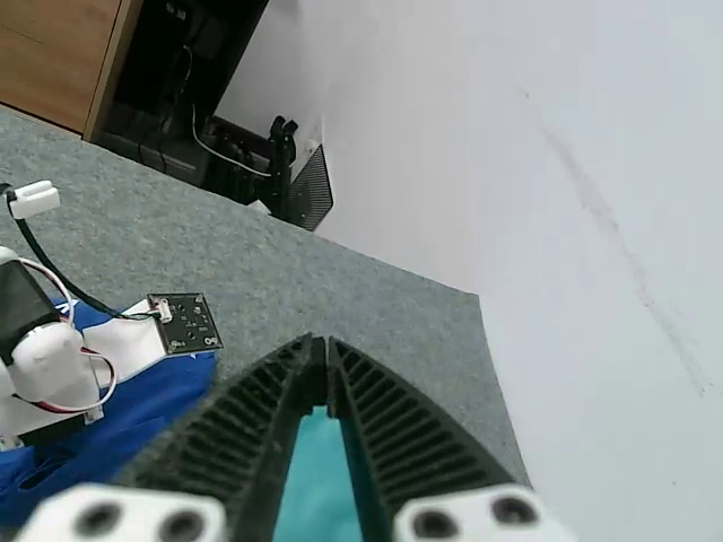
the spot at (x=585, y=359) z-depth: 608 mm.
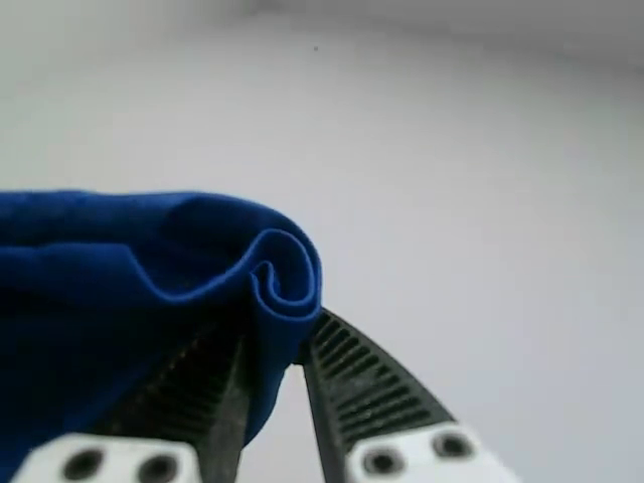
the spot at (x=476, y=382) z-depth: 307 mm.
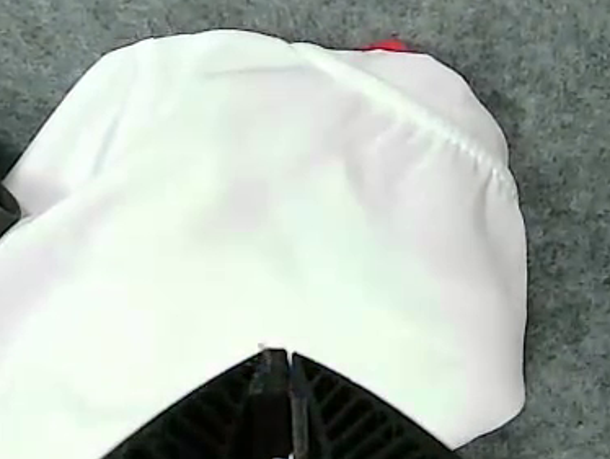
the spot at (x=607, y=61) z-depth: 242 mm.
